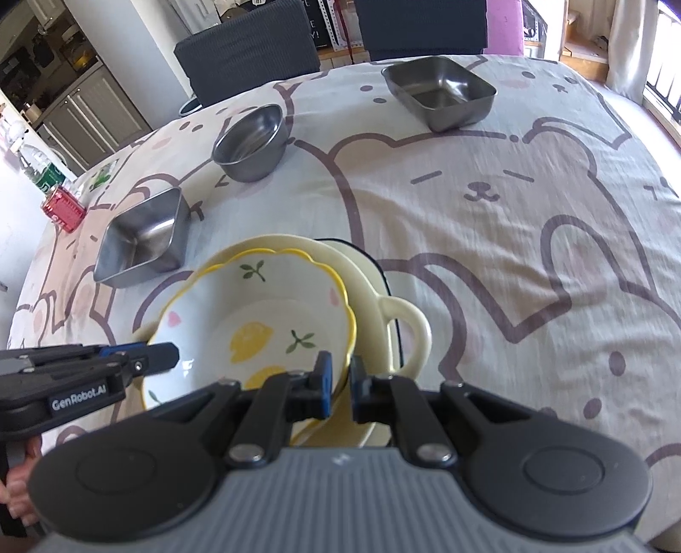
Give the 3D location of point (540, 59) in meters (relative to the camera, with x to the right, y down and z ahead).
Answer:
(0.364, -0.424, 0.373)

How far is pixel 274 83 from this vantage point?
0.463 metres

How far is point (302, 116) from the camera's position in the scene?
0.395m

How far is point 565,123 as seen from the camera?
0.296 m

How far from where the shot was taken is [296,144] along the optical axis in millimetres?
368

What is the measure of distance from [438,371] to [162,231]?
1.173 feet

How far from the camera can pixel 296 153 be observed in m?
0.360

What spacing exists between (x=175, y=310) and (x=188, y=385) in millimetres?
49

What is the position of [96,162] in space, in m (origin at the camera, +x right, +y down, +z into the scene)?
(-2.286, -1.221, 2.149)

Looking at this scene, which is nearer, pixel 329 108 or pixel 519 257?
pixel 519 257

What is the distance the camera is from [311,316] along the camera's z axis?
0.184m

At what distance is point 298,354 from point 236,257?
2.91 inches

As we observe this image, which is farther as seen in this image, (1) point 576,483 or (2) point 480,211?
(2) point 480,211

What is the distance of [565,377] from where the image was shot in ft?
0.627

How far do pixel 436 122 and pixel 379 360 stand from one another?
284 millimetres

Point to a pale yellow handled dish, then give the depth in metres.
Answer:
(370, 312), 0.165 metres

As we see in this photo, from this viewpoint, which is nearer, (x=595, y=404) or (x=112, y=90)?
(x=595, y=404)

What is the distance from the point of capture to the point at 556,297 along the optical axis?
21.8 centimetres
